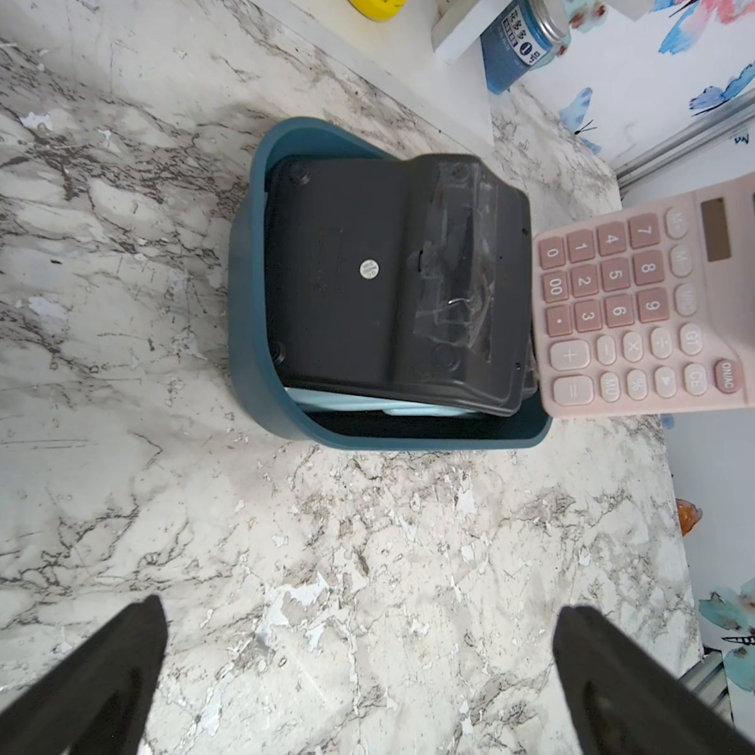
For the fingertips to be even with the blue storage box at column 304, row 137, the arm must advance 189 millimeters.
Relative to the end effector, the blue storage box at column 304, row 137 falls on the left.
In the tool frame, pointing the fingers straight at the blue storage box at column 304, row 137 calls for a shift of 28 millimeters to the left and 96 millimeters up.
